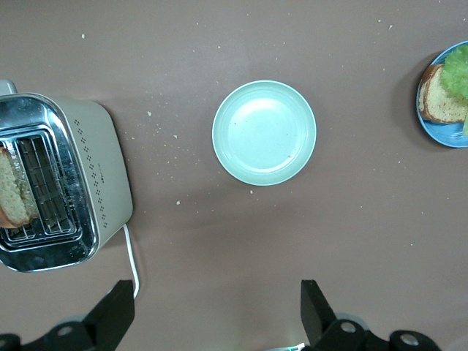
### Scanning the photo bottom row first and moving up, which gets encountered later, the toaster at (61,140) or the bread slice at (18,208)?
the toaster

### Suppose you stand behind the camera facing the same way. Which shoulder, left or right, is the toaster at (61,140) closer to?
left

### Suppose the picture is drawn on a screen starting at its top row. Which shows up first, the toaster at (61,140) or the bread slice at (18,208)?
the toaster

